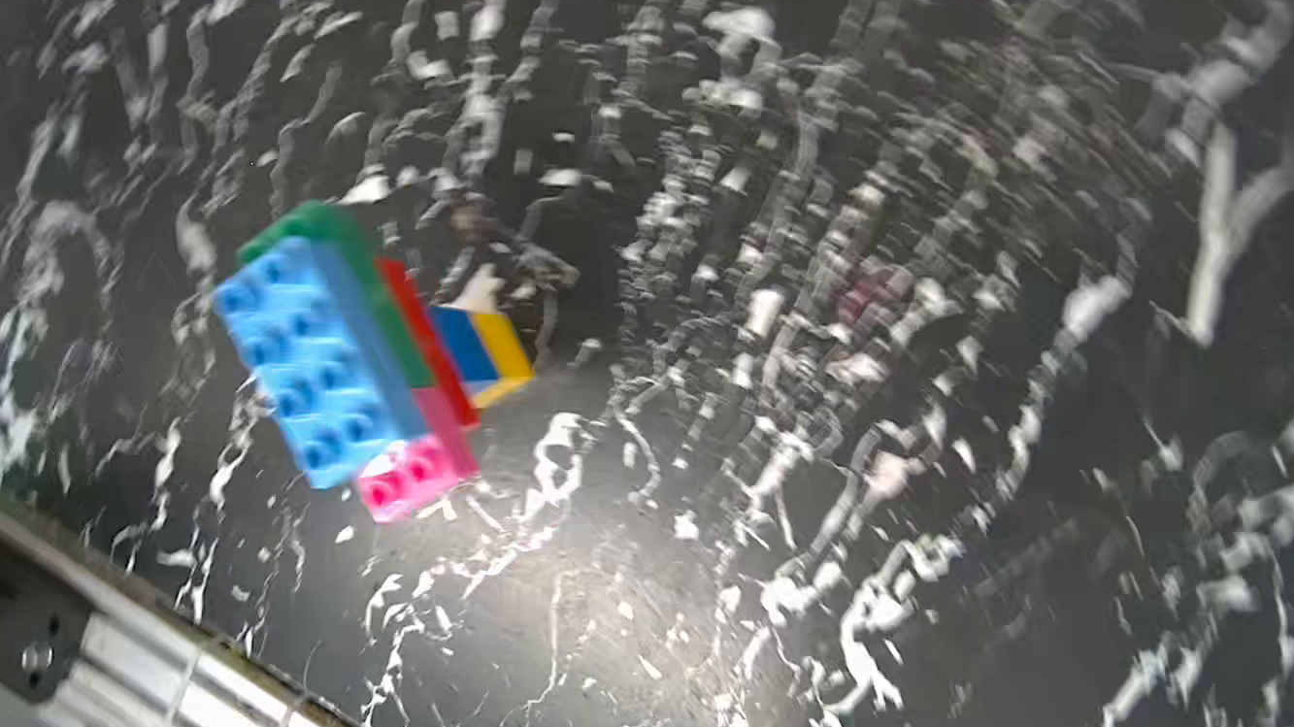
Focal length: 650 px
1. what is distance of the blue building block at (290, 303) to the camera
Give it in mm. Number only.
190
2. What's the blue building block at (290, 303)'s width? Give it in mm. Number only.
36
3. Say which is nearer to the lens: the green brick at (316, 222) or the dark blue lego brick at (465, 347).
green brick
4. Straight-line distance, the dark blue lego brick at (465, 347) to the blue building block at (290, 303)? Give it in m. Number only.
0.078
